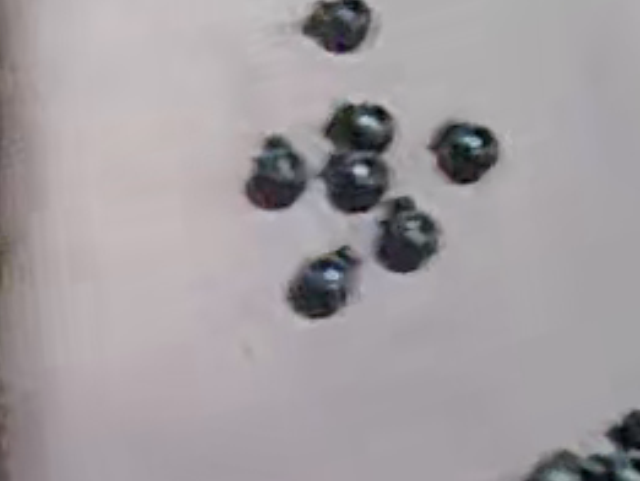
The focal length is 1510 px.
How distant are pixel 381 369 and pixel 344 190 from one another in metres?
0.057

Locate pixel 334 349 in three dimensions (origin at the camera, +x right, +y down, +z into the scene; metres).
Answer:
(0.004, 0.029, 0.399)

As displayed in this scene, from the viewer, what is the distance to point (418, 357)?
401 millimetres

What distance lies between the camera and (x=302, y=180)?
16.65 inches

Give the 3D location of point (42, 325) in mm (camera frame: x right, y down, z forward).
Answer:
(-72, 22, 386)

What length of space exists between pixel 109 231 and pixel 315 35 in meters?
0.097

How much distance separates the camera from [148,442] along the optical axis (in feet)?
1.225

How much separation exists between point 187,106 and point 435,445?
12.7 centimetres

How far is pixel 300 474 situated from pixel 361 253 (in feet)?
0.232

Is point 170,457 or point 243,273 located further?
point 243,273

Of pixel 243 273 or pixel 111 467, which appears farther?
pixel 243 273

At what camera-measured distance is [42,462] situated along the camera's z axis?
0.366 m

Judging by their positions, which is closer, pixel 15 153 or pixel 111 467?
pixel 111 467

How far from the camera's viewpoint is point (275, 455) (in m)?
0.378

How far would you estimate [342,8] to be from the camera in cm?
46.4

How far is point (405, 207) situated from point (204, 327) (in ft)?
0.219

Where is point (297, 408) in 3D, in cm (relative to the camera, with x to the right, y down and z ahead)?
(-0.6, 4.3, 38.7)

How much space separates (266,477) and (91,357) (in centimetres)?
5.5

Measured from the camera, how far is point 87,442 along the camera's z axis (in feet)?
1.216

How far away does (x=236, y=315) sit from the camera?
401 millimetres

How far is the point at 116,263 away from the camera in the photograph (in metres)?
0.404
